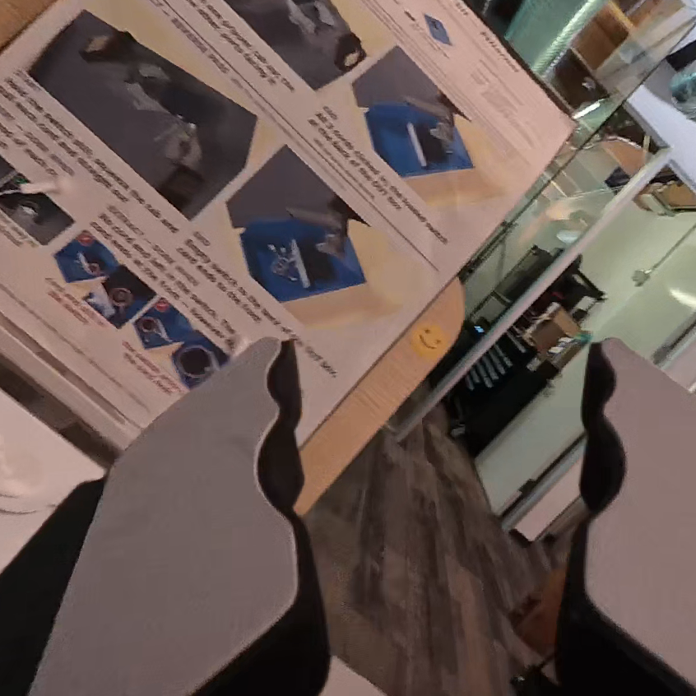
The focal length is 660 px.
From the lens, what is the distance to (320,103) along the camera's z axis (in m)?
0.455

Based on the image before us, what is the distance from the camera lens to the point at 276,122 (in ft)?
1.470

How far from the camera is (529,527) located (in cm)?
423.7

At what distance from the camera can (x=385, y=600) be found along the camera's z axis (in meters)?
2.387

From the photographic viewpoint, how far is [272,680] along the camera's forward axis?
0.233 ft

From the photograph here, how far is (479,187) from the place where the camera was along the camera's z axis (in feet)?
1.547

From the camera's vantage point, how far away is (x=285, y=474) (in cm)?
10.8

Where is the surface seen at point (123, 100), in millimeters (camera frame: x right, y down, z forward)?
(-127, -148, 437)

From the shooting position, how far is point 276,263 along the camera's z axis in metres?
0.442

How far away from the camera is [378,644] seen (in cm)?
210.3
